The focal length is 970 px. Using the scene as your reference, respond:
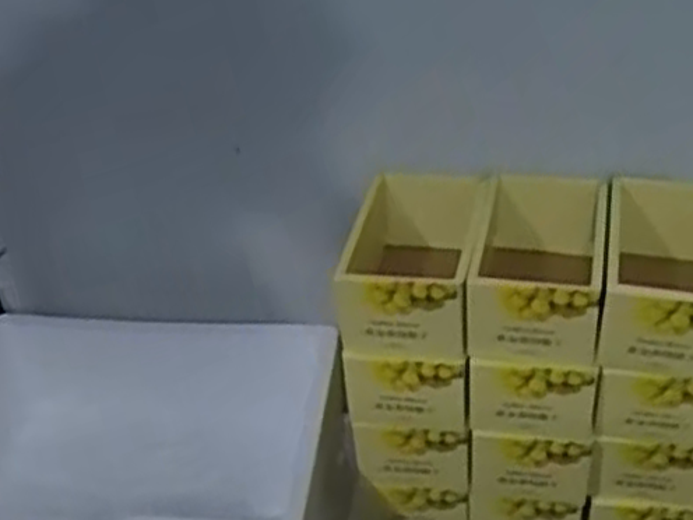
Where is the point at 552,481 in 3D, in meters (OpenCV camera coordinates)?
(0.246, 0.264, 1.163)

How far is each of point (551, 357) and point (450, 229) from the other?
25.6 centimetres

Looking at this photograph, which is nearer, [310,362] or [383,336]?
[383,336]

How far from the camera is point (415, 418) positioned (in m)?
1.136

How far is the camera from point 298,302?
1697 mm

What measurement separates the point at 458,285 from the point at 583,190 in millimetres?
241

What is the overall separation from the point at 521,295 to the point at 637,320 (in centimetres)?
12.4

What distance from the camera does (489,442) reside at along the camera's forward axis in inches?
45.11

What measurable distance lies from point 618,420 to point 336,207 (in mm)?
559

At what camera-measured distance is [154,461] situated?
164.0 cm

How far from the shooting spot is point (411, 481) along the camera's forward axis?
4.004 feet

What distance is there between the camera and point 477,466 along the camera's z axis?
1.176m

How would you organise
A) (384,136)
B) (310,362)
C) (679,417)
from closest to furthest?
(679,417) < (384,136) < (310,362)

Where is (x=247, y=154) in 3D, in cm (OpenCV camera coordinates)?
(-13.2, -14.1, 130.1)

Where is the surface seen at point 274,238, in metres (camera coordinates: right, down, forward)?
(-0.113, -0.034, 1.530)

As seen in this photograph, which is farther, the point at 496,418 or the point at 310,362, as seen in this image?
the point at 310,362

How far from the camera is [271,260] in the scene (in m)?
1.587

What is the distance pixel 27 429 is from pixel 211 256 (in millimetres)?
421

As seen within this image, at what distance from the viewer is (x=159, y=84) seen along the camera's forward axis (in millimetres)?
1100

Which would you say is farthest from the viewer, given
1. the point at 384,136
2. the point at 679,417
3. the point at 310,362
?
the point at 310,362

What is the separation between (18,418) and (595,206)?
984mm

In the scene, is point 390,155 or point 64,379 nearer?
point 390,155

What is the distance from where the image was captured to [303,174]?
54.83 inches
